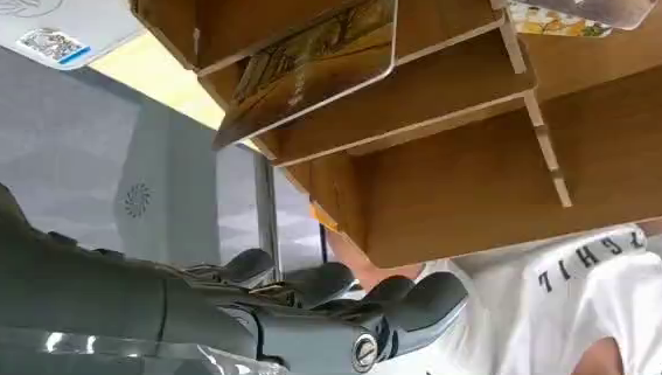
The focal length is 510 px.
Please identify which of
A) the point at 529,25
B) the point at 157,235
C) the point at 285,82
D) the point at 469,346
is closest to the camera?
the point at 285,82

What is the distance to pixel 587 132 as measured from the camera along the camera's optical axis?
220 millimetres

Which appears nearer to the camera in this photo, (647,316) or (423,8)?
(423,8)

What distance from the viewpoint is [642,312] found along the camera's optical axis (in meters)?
0.811

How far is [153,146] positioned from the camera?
1.346 m

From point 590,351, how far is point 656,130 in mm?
674

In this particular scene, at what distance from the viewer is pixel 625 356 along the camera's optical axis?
31.54 inches

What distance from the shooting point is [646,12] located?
188 mm

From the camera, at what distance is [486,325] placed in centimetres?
74.9

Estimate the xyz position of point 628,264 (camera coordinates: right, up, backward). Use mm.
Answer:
(464, -120, -804)

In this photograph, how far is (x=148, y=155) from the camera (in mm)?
1347

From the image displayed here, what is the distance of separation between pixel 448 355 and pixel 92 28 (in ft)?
2.246

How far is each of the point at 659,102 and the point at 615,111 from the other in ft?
0.052

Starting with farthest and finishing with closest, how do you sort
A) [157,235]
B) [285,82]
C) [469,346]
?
[157,235], [469,346], [285,82]

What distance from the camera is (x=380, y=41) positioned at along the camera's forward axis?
0.122 m

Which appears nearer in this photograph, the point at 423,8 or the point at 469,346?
the point at 423,8

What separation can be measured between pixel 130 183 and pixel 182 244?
0.750ft

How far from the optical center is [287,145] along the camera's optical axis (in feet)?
0.672

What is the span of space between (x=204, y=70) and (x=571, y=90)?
160mm

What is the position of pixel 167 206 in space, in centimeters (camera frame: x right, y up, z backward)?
(-42.3, -4.8, -129.1)

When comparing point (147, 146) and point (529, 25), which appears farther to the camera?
point (147, 146)

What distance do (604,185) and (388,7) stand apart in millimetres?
134

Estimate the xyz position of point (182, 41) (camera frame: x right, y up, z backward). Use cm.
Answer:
(-5.0, 5.0, -16.8)
